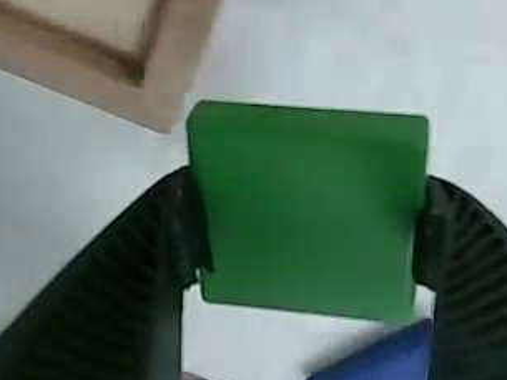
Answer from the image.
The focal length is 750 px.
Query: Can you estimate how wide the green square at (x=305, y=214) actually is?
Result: 0.036 m
